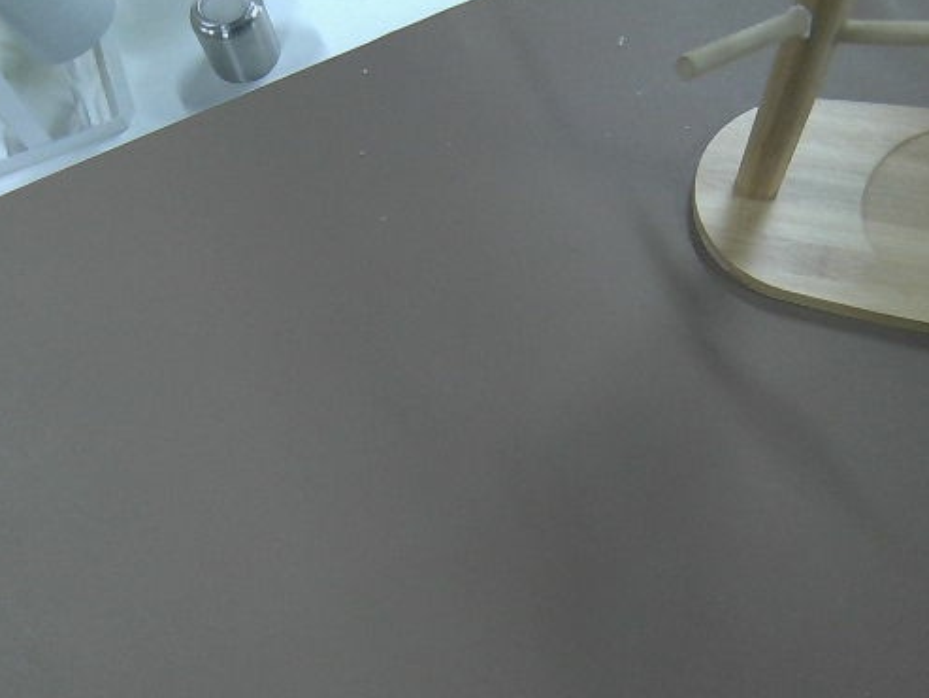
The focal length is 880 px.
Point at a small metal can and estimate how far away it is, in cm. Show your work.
Position in the image: (228, 16)
Endpoints: (204, 47), (268, 15)
Span in the image = √((268 − 204)² + (47 − 15)²) = 72 px
Actual span ≈ 5.7 cm
Distance from the camera = focal length × actual span ÷ span in the image = 880 × 5.7 ÷ 72 = 69.7 cm
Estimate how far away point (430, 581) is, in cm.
43.6
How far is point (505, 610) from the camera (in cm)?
42.7
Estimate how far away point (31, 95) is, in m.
0.71
